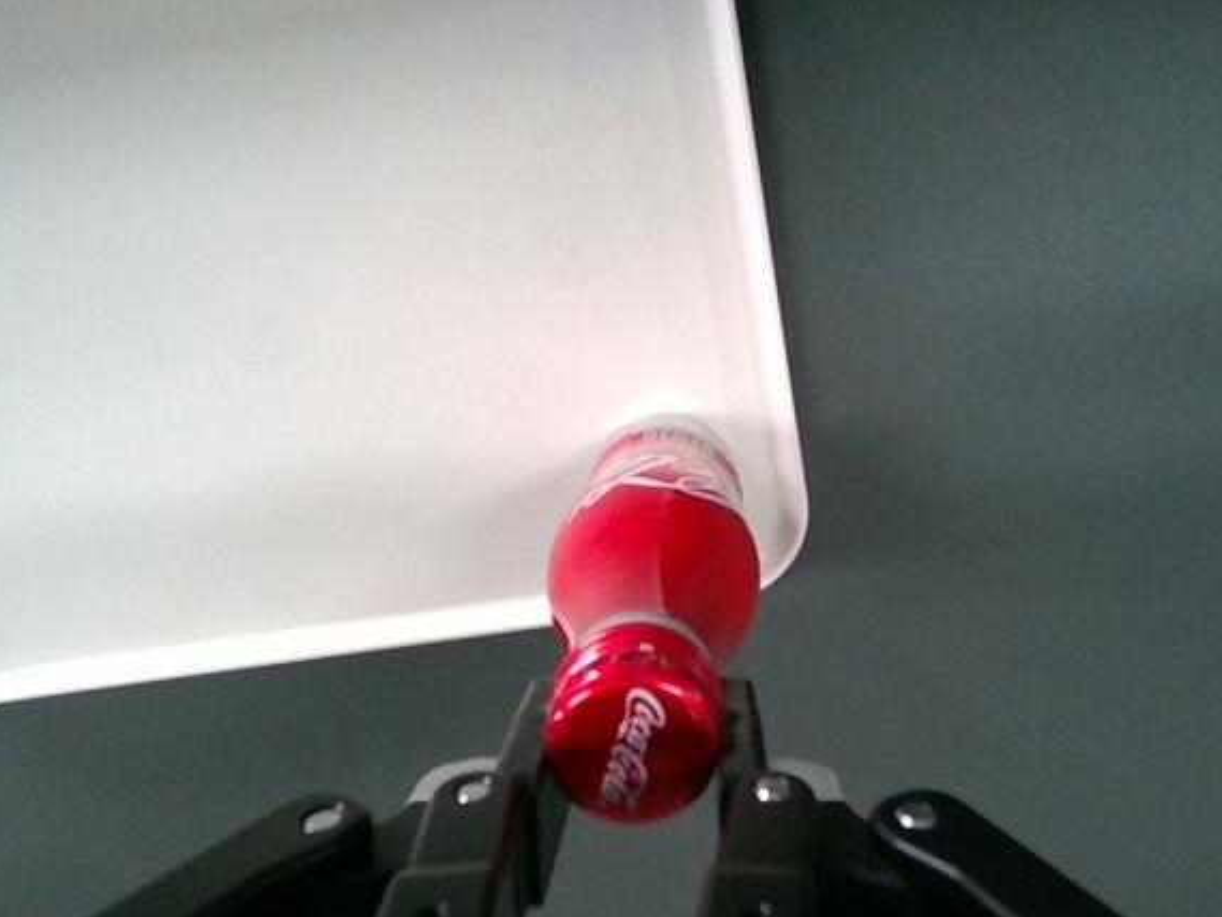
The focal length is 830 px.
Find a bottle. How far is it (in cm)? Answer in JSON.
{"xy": [653, 589], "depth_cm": 16.0}
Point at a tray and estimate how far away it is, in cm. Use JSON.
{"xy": [370, 215], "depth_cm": 29.6}
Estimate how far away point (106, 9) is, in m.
0.286
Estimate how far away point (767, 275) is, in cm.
29.1
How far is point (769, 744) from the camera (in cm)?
32.4
